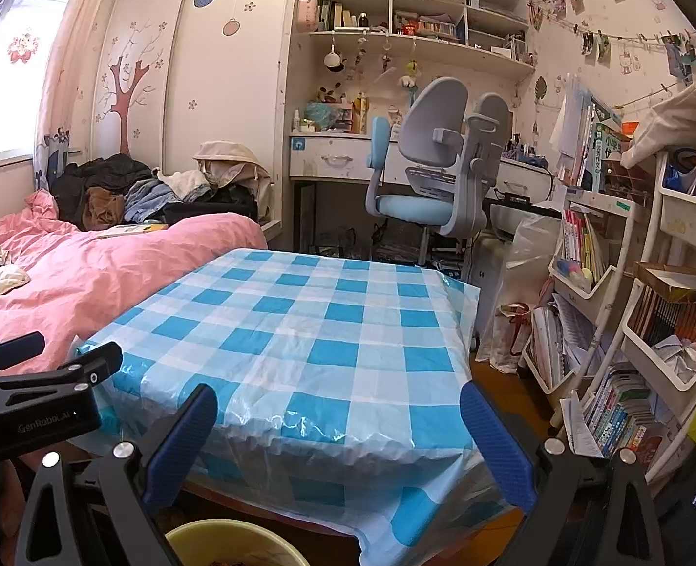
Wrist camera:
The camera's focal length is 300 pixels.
(1) For this image, determine the depth of the surface at (490,319).
(a) 47.2 cm (b) 102.3 cm
Solution: b
(2) Compute the depth of the surface at (457,528) in camera coordinates.
(a) 10.3 cm (b) 21.5 cm (c) 4.9 cm
Solution: b
(3) how far away is the surface at (264,302) from the surface at (457,528)
(a) 72.3 cm (b) 126.6 cm (c) 41.3 cm
Solution: c
(4) between the surface at (190,136) and the surface at (526,283) which is further from camera
(a) the surface at (190,136) (b) the surface at (526,283)
Solution: a
(5) How much depth separates the surface at (120,375) from the surface at (264,302)?
(a) 20.6 cm (b) 11.5 cm (c) 36.9 cm
Solution: a
(6) Estimate depth: the surface at (359,249).
(a) 254.8 cm (b) 168.1 cm (c) 386.1 cm
Solution: b
(7) How far is the surface at (490,319) to the surface at (120,375)?
(a) 109.9 cm (b) 68.9 cm
Solution: a
(8) Quick check: how far is the surface at (526,283) from the surface at (359,249)?
(a) 66.2 cm (b) 45.1 cm (c) 142.7 cm (d) 97.2 cm
Solution: d
